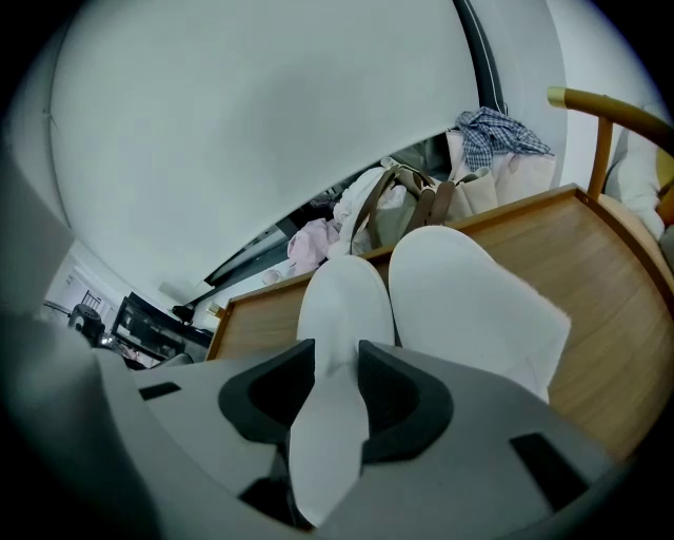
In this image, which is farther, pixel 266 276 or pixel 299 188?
pixel 266 276

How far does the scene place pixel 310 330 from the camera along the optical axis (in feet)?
0.500

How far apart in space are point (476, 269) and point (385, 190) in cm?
33.9

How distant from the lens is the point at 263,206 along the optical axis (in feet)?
1.756

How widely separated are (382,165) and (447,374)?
521 mm

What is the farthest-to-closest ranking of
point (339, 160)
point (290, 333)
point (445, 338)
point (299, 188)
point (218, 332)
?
point (299, 188), point (339, 160), point (218, 332), point (290, 333), point (445, 338)

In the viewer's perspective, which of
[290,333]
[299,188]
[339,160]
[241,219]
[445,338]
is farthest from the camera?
[241,219]

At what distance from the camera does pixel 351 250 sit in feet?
1.440

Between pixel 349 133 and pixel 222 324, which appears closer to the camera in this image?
pixel 222 324

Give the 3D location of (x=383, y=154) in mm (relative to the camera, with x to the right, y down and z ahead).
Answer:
(147, -353, 438)

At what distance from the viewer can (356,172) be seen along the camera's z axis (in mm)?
483

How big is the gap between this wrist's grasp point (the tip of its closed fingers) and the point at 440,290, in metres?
0.106

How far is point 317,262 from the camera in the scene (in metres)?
0.592

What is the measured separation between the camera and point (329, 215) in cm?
75.9

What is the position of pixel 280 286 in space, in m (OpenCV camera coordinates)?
(-0.089, 0.033, 0.237)

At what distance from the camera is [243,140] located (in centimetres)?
36.0

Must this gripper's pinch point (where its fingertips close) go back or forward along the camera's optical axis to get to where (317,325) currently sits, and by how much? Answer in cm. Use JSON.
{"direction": "forward", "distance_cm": 4.5}

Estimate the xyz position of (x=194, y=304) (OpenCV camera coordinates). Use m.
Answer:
(-1.540, 0.420, 1.341)

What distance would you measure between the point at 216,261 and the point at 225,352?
0.681 m

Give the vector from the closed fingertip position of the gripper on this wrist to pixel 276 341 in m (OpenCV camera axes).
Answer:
(-0.074, 0.047, 0.084)

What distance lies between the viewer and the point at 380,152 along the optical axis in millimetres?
432

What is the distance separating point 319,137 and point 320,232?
0.323 m

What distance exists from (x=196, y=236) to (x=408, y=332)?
87.4cm

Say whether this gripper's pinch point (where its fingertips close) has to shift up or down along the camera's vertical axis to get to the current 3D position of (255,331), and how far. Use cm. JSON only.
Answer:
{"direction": "down", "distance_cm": 5.0}

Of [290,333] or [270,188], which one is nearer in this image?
[290,333]

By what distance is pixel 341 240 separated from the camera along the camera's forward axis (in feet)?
1.558

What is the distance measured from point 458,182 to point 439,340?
0.955 feet
